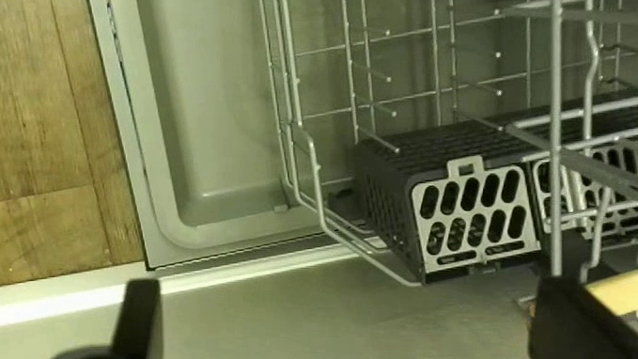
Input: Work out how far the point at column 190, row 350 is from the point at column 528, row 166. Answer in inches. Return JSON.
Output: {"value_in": 13.3}
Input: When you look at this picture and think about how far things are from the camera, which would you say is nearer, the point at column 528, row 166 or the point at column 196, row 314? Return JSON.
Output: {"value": "point at column 528, row 166"}
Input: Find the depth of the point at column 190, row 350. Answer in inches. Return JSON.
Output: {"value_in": 25.1}
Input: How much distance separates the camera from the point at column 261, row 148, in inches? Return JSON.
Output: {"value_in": 27.3}
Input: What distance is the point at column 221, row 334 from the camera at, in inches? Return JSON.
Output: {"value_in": 25.9}
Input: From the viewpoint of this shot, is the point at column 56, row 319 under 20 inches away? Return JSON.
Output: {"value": false}
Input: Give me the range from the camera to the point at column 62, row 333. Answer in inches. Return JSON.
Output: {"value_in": 27.0}
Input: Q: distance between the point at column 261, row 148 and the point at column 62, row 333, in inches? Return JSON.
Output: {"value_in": 11.2}
